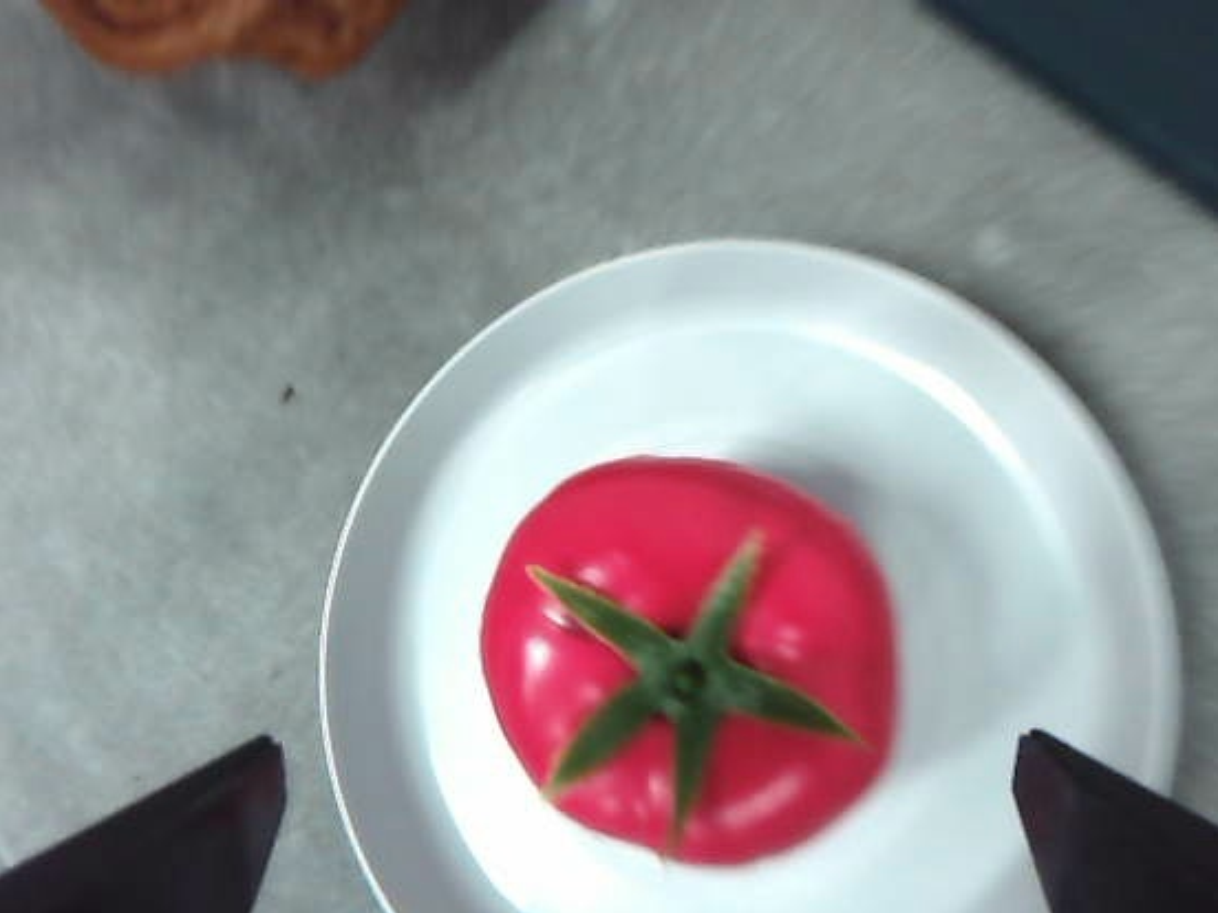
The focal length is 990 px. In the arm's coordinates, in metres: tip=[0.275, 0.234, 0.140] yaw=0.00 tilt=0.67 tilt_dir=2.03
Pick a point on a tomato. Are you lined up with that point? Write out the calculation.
Tomato: pixel (691, 658)
Where the gripper would land if it went straight down: (743, 761)
Offset right in the picture: about -0.007 m
Offset up in the picture: about 0.017 m
Picture right, in the arm's axes = (cos(yaw), sin(yaw)) = (cos(0.00), sin(0.00)) = (1.000, 0.000)
Picture up, in the arm's axes = (-sin(yaw), cos(yaw)) = (0.000, 1.000)
Move = offset right * picture right + offset up * picture up = -0.007 * (1.000, 0.000) + 0.017 * (0.000, 1.000) = (-0.007, 0.017) m
New position = tip + move = (0.275, 0.234) + (-0.007, 0.017) = (0.268, 0.251) m
Distance to move = sqrt((-0.007)^2 + 0.017^2) = 0.018 m
Lined up (within 0.02 m)? 0.018 < 0.02, so yes
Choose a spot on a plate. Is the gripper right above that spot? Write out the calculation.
Plate: pixel (378, 574)
Where the gripper would land if it went straight down: (743, 761)
Offset right in the picture: about -0.103 m
Offset up in the picture: about 0.043 m
Picture right, in the arm's axes = (cos(yaw), sin(yaw)) = (cos(0.00), sin(0.00)) = (1.000, 0.000)
Picture up, in the arm's axes = (-sin(yaw), cos(yaw)) = (0.000, 1.000)
Move = offset right * picture right + offset up * picture up = -0.103 * (1.000, 0.000) + 0.043 * (0.000, 1.000) = (-0.103, 0.043) m
New position = tip + move = (0.275, 0.234) + (-0.103, 0.043) = (0.172, 0.277) m
Distance to move = sqrt((-0.103)^2 + 0.043^2) = 0.112 m
Lined up (within 0.02 m)? 0.112 >= 0.02, so no
